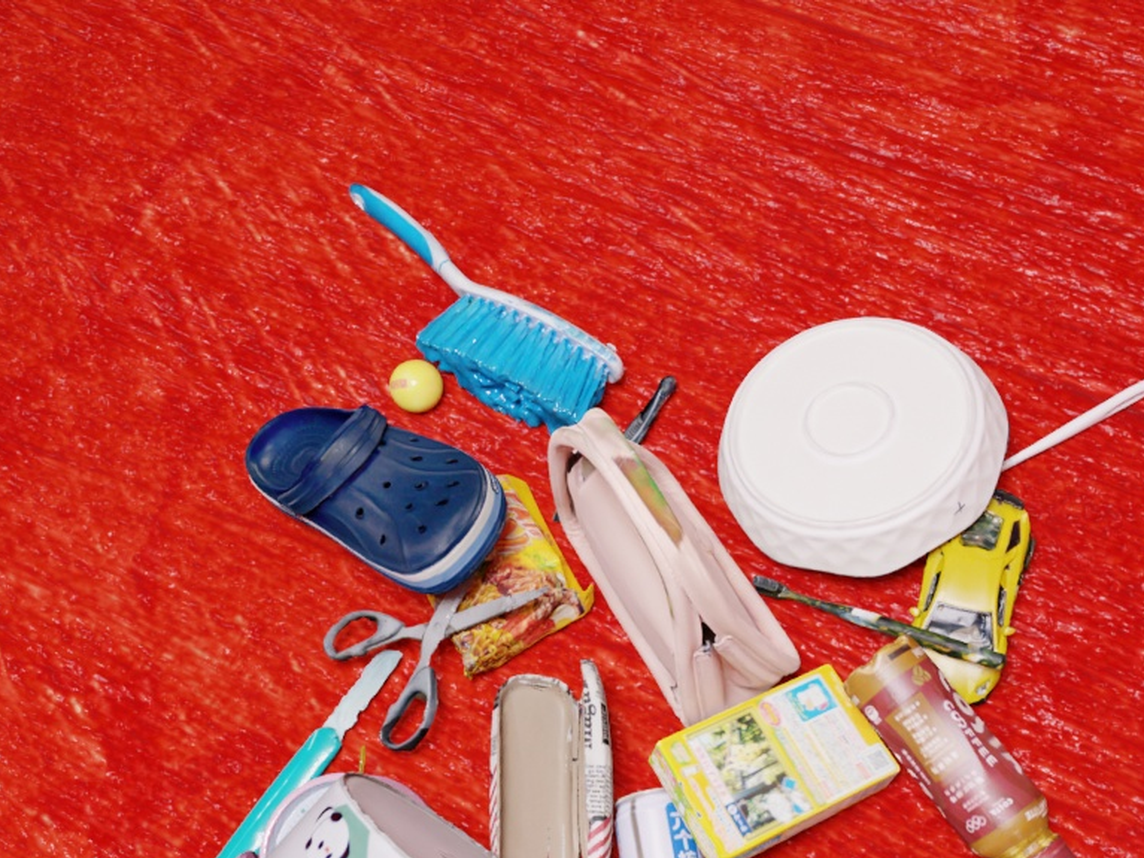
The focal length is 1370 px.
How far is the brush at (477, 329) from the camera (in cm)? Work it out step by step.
Opposite edges: (349, 192), (623, 372)
Real size across the line of sight ≈ 25.6 cm
Size in pixels = √((623 - 349)² + (372 - 192)²) = 328 px
Distance = focal length · real size / size in pixels = 1370 · 25.6 / 328 = 106.9 cm
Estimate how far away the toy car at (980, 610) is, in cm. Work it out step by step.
Opposite edges: (1006, 491), (957, 693)
Real size across the line of sight ≈ 14.0 cm
Size in pixels = √((1006 - 957)² + (693 - 491)²) = 208 px
Distance = focal length · real size / size in pixels = 1370 · 14.0 / 208 = 92.2 cm
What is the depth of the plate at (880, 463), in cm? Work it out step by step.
Opposite edges: (718, 446), (1007, 446)
Real size across the line of sight ≈ 20.2 cm
Size in pixels = 1007 - 718 = 289 px
Distance = focal length · real size / size in pixels = 1370 · 20.2 / 289 = 95.8 cm
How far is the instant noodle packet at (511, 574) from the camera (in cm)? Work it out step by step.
Opposite edges: (496, 475), (581, 617)
Real size across the line of sight ≈ 11.8 cm
Size in pixels = √((581 - 496)² + (617 - 475)²) = 165 px
Distance = focal length · real size / size in pixels = 1370 · 11.8 / 165 = 98.0 cm
